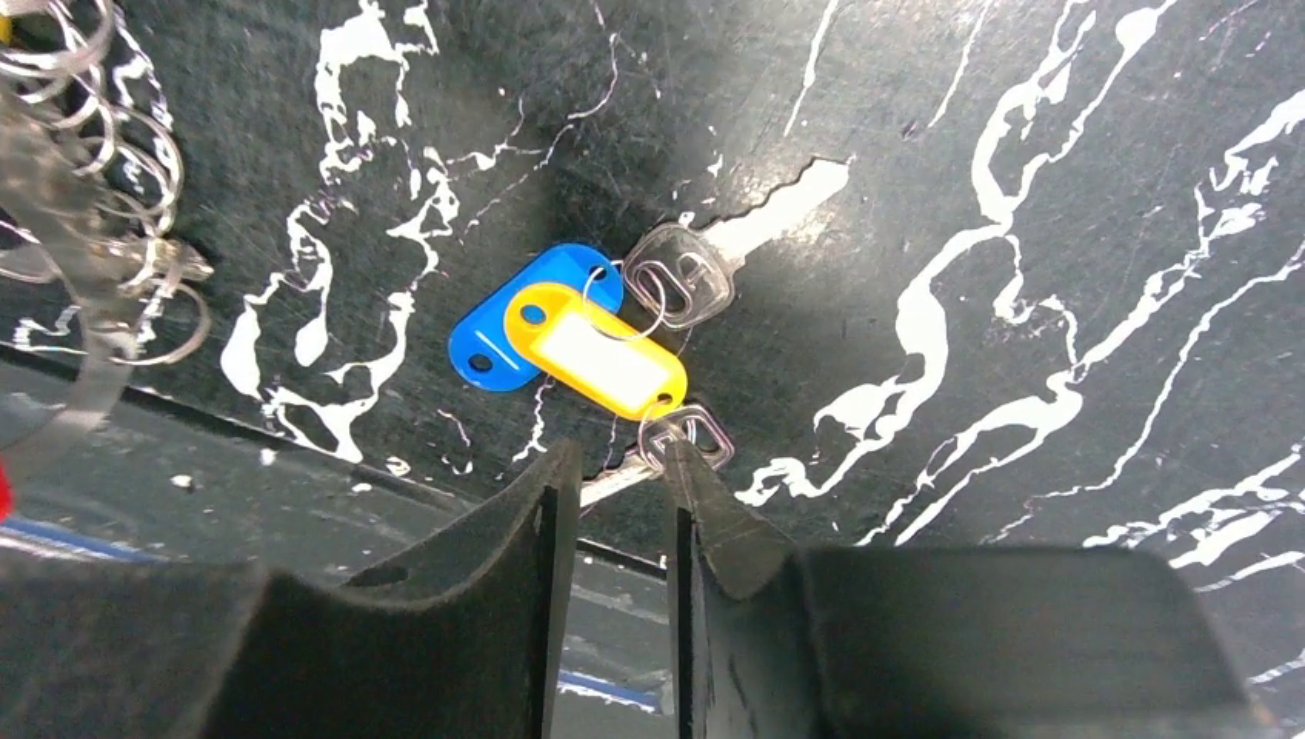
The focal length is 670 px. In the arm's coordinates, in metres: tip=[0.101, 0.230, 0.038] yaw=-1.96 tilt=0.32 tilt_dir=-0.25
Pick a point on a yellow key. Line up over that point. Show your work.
Yellow key: at (622, 373)
Going straight down, the gripper lands at: (625, 400)
Error right in the image ≈ 0.000 m
Error up in the image ≈ 0.009 m
Image right, in the arm's axes = (cos(yaw), sin(yaw)) = (cos(-1.96), sin(-1.96)) = (-0.379, -0.925)
Image up, in the arm's axes = (-sin(yaw), cos(yaw)) = (0.925, -0.379)
Move = error right × image right + error up × image up = 0.000 × (-0.379, -0.925) + 0.009 × (0.925, -0.379) = (0.008, -0.003) m
Target = tip + move = (0.101, 0.230) + (0.008, -0.003) = (0.109, 0.227) m
Distance to move = √(0.008² + (-0.003)²) = 0.009 m
Lined up already (within 0.02 m)? 0.009 < 0.02, so yes
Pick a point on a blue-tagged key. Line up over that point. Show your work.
Blue-tagged key: at (487, 361)
Going straight down, the gripper lands at: (625, 400)
Error right in the image ≈ -0.034 m
Error up in the image ≈ 0.010 m
Image right, in the arm's axes = (cos(yaw), sin(yaw)) = (cos(-1.96), sin(-1.96)) = (-0.379, -0.925)
Image up, in the arm's axes = (-sin(yaw), cos(yaw)) = (0.925, -0.379)
Move = error right × image right + error up × image up = -0.034 × (-0.379, -0.925) + 0.010 × (0.925, -0.379) = (0.022, 0.028) m
Target = tip + move = (0.101, 0.230) + (0.022, 0.028) = (0.123, 0.258) m
Distance to move = √(0.022² + 0.028²) = 0.036 m
Lined up already (within 0.02 m)? 0.036 ≥ 0.02, so no
